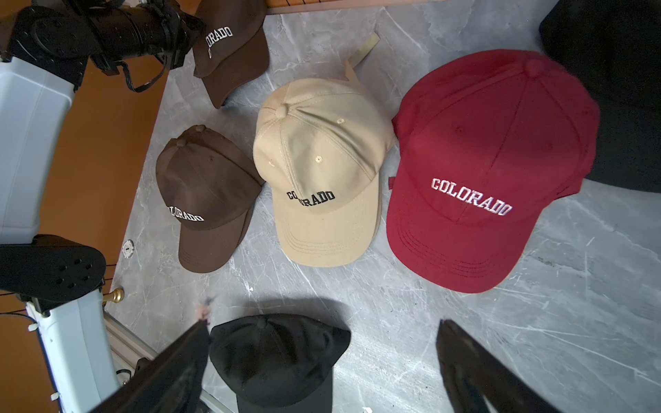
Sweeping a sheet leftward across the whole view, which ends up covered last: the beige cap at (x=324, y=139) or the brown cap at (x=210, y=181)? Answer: the brown cap
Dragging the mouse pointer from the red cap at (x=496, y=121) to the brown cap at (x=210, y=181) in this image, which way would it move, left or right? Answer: left
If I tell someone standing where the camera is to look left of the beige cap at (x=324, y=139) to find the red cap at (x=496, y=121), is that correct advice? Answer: no
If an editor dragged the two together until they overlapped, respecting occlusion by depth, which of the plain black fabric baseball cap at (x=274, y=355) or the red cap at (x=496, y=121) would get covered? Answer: the plain black fabric baseball cap
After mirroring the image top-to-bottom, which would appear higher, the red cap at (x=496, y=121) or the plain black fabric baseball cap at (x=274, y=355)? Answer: the plain black fabric baseball cap
